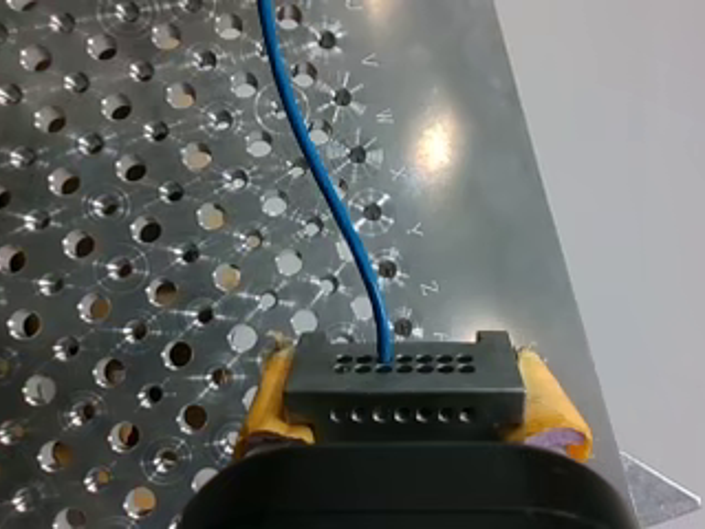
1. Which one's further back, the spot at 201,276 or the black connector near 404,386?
spot at 201,276
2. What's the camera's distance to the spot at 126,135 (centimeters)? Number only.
21.5
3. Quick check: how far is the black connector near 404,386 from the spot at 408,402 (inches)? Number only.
0.1
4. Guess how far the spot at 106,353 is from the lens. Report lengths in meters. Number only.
0.206
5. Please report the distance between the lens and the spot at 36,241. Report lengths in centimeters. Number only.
20.8
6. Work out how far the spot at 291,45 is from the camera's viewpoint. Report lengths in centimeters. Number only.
22.5
